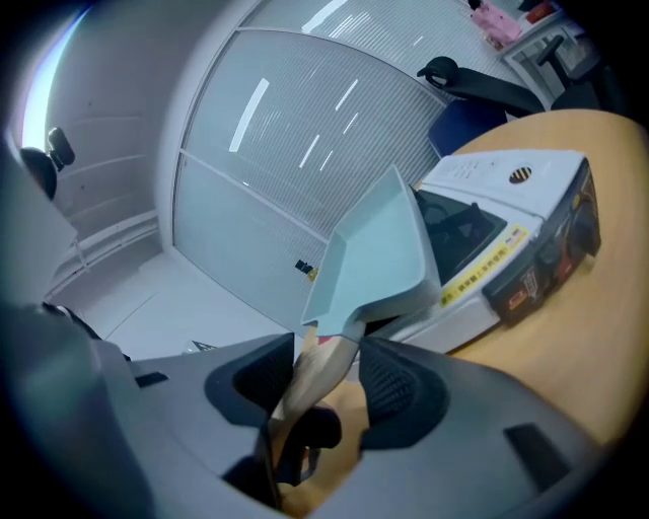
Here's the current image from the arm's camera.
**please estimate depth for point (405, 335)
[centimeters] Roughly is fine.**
I'd estimate 11 centimeters.

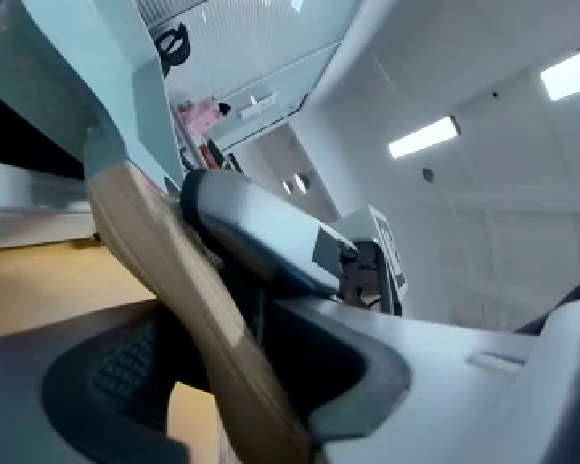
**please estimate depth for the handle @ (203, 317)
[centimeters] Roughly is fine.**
I'd estimate 8 centimeters.

